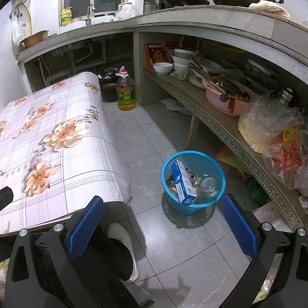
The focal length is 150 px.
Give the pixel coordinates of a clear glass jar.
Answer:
[209, 187]

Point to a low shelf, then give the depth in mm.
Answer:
(210, 119), 536 mm

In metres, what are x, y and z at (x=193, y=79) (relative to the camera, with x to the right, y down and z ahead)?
(0.209, -0.411, 0.706)

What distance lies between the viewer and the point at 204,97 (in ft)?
2.063

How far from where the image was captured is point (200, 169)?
24.89 inches

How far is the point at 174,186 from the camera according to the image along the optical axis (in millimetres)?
530

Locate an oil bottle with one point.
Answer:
(126, 91)

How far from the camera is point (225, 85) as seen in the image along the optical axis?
1.599ft

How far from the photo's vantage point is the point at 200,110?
1.903ft

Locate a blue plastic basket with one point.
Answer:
(194,158)

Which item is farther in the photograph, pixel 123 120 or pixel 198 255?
pixel 123 120

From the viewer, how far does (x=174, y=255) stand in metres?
0.507

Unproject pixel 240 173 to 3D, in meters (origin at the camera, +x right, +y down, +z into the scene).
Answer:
(0.452, 0.103, 0.668)

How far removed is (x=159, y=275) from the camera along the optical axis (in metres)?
0.448

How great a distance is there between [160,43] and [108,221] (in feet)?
3.912

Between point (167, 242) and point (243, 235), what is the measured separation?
1.929ft

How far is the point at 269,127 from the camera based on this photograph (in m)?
0.342

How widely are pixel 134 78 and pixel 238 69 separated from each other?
817 mm

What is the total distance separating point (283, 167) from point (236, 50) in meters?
0.704

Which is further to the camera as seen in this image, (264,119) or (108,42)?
(108,42)

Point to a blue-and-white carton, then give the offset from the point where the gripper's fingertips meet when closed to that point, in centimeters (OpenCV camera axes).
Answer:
(183, 181), offset (9.0, 5.3, 34.5)

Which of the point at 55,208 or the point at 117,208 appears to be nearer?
the point at 55,208
